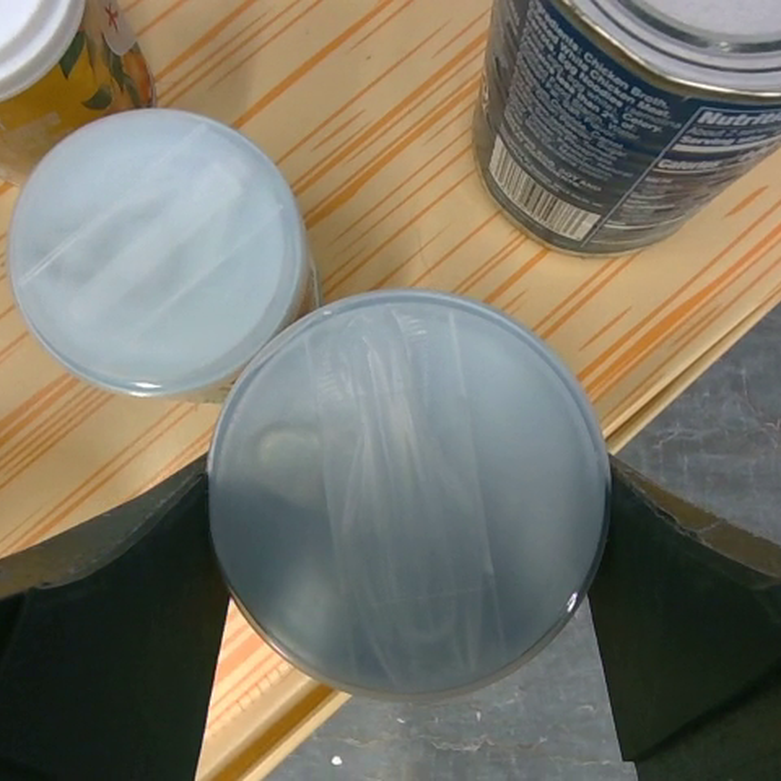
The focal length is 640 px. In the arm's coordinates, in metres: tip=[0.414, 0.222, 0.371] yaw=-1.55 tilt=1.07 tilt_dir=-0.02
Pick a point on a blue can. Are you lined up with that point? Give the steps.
Blue can: pixel (661, 114)
Going straight down, the gripper lands at: (408, 464)
Error right in the picture ≈ 0.044 m
Error up in the picture ≈ 0.064 m
Picture right, in the arm's axes = (cos(yaw), sin(yaw)) = (cos(-1.55), sin(-1.55)) = (0.021, -1.000)
Picture up, in the arm's axes = (-sin(yaw), cos(yaw)) = (1.000, 0.021)
Move = error right * picture right + error up * picture up = 0.044 * (0.021, -1.000) + 0.064 * (1.000, 0.021) = (0.065, -0.043) m
New position = tip + move = (0.414, 0.222) + (0.065, -0.043) = (0.479, 0.179) m
Distance to move = sqrt(0.065^2 + (-0.043)^2) = 0.078 m
Lined up (within 0.02 m)? 0.078 >= 0.02, so no
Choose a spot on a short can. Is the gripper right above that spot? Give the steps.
Short can: pixel (157, 244)
Going straight down, the gripper lands at: (408, 464)
Error right in the picture ≈ -0.059 m
Error up in the picture ≈ 0.049 m
Picture right, in the arm's axes = (cos(yaw), sin(yaw)) = (cos(-1.55), sin(-1.55)) = (0.021, -1.000)
Picture up, in the arm's axes = (-sin(yaw), cos(yaw)) = (1.000, 0.021)
Move = error right * picture right + error up * picture up = -0.059 * (0.021, -1.000) + 0.049 * (1.000, 0.021) = (0.048, 0.060) m
New position = tip + move = (0.414, 0.222) + (0.048, 0.060) = (0.462, 0.282) m
Distance to move = sqrt(0.048^2 + 0.060^2) = 0.077 m
Lined up (within 0.02 m)? 0.077 >= 0.02, so no
